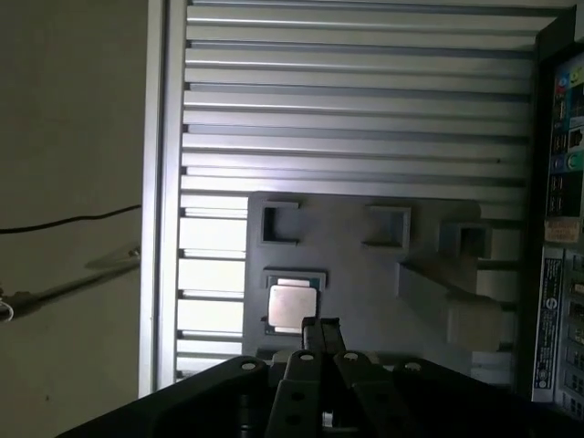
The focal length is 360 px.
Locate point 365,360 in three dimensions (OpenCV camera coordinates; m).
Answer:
(0.023, 0.043, 0.114)

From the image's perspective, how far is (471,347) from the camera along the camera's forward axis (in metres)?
0.200

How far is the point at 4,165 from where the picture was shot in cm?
118.1

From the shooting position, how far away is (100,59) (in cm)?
116.9

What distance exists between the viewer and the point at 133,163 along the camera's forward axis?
1177mm

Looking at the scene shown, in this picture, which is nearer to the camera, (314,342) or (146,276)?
(314,342)

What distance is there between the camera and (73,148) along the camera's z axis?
3.869 ft

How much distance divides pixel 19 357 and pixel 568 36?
1.584 metres

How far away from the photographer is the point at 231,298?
1.141 ft

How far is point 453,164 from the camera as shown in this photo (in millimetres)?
340

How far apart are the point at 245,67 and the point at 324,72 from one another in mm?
74

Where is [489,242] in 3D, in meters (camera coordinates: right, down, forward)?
(0.164, 0.016, 0.298)

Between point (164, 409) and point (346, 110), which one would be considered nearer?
point (164, 409)

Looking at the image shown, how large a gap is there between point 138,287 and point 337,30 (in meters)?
1.081

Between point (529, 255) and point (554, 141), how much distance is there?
103 millimetres

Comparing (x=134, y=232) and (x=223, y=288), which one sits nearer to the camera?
(x=223, y=288)

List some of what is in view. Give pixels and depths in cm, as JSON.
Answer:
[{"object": "cpu", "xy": [292, 306], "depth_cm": 32.5}, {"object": "grey plastic fixture plate", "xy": [365, 265], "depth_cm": 33.8}]

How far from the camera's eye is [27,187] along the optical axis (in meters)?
1.182
